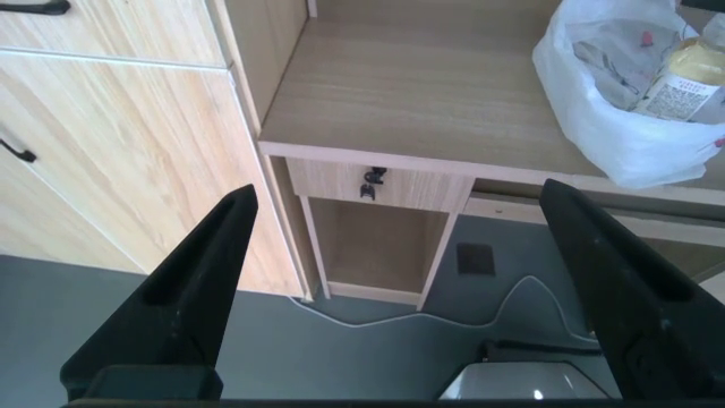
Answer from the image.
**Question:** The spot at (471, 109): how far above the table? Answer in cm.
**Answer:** 0.0 cm

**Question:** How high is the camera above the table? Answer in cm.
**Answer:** 37.8 cm

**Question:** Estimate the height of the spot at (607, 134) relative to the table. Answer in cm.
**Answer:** 7.3 cm

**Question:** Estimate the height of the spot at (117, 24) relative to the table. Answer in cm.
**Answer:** 14.7 cm

